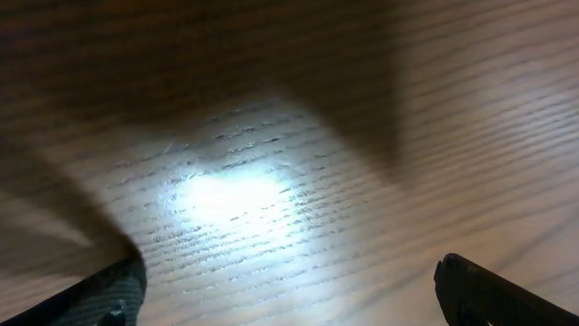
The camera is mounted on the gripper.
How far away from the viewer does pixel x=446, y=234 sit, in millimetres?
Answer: 136 mm
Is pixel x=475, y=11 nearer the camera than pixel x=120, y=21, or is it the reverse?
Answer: pixel x=120, y=21
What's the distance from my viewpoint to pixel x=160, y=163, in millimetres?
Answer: 82 mm
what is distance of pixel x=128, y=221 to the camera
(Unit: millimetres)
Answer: 88 mm
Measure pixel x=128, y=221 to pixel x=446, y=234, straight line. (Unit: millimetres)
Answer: 125 mm
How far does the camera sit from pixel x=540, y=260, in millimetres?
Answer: 175 mm
